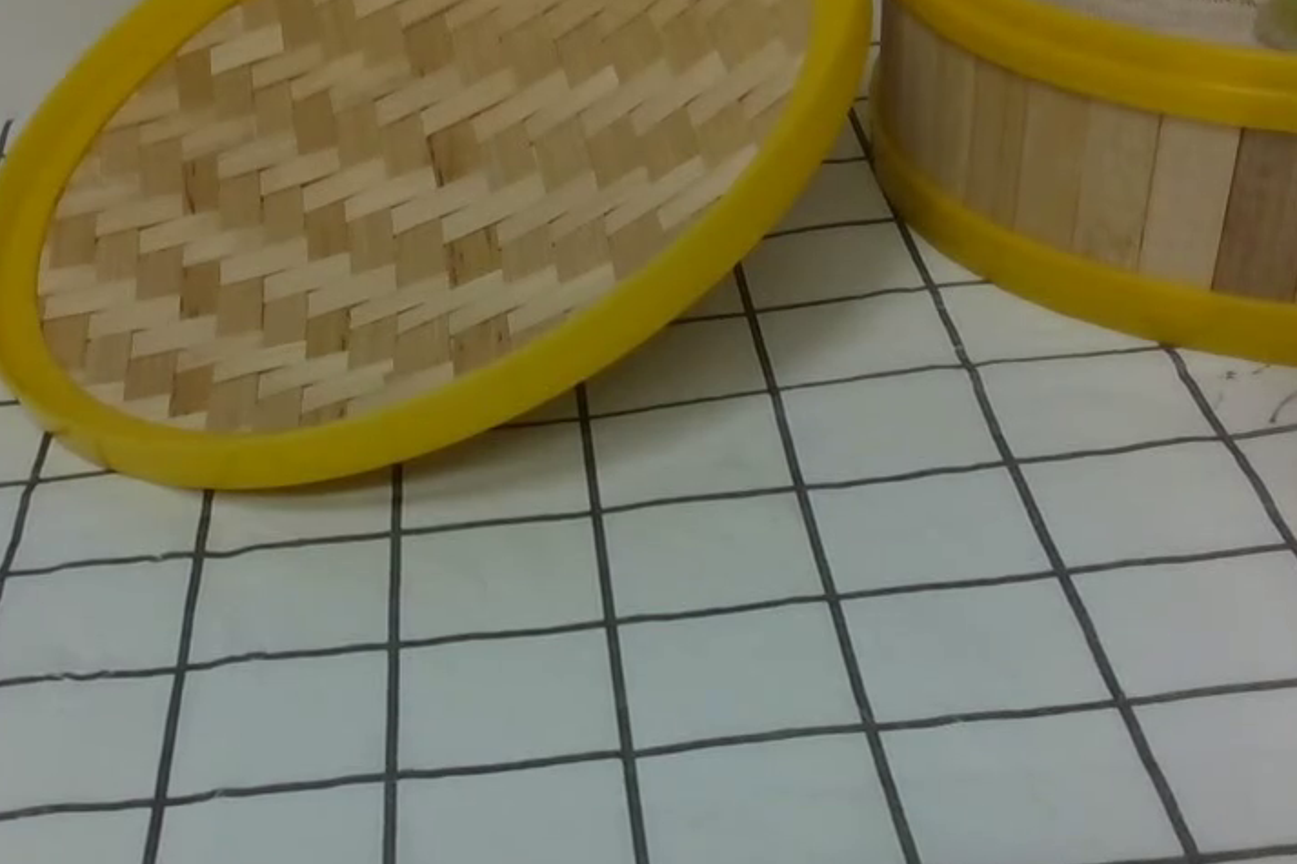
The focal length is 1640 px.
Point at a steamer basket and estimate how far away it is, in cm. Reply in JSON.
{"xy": [1205, 191], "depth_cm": 38.0}
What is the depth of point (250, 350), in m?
0.437
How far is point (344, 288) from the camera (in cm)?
44.7
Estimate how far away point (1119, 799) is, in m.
0.300
